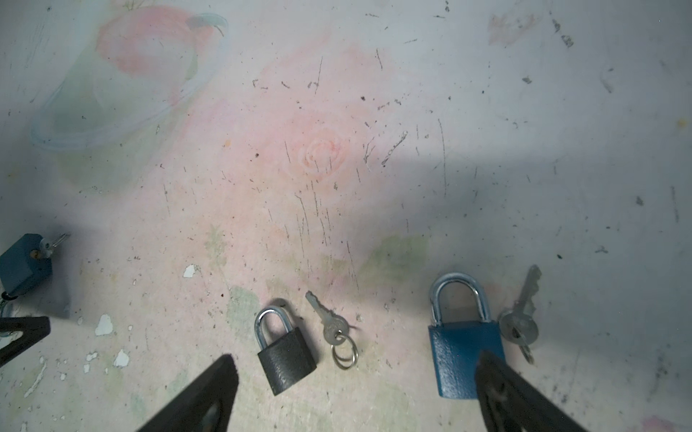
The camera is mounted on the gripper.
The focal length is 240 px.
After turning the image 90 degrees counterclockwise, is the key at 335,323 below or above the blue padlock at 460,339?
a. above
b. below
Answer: b. below
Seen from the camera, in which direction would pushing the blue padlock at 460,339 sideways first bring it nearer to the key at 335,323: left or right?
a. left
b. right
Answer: a. left
